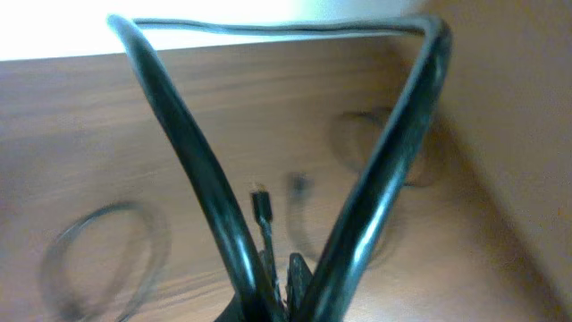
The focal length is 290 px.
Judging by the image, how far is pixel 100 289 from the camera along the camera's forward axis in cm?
34.7

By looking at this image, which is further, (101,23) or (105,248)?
(101,23)

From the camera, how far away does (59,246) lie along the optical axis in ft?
1.179

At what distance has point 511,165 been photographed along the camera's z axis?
528 millimetres

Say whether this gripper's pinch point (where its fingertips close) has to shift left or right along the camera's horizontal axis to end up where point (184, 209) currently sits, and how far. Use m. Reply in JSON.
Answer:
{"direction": "left", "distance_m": 0.140}

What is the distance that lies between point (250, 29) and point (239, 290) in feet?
1.800

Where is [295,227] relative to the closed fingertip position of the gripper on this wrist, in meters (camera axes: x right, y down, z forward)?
(0.018, 0.065, 0.335)

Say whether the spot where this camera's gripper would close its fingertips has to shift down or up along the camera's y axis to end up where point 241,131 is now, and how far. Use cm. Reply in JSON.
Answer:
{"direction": "up", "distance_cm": 8.4}

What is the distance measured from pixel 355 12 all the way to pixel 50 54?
0.544 m

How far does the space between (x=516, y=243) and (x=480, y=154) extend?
174 mm

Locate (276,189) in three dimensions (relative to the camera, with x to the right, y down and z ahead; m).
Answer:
(-0.011, 0.045, 0.453)

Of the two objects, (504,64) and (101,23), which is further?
(504,64)

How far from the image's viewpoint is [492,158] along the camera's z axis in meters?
0.559

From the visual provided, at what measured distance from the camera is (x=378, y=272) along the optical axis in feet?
1.387

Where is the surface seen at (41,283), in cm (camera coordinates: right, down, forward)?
(-28.5, 14.5, 33.9)

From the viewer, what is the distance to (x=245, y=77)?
545 millimetres

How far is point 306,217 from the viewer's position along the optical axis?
0.440 meters

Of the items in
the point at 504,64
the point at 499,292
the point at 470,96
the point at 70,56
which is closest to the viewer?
the point at 499,292

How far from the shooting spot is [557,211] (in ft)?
1.549

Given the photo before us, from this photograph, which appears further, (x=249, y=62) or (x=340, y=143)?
(x=249, y=62)

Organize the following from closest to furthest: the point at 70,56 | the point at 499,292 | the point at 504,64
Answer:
1. the point at 499,292
2. the point at 70,56
3. the point at 504,64

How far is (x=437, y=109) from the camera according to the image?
609 millimetres

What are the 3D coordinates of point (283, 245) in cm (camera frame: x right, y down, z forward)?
(0.1, 12.2, 41.4)

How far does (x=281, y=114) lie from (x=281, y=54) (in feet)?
0.496

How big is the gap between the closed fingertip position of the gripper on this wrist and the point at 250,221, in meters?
0.334

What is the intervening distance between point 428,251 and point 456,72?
1.278ft

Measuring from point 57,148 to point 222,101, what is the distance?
255mm
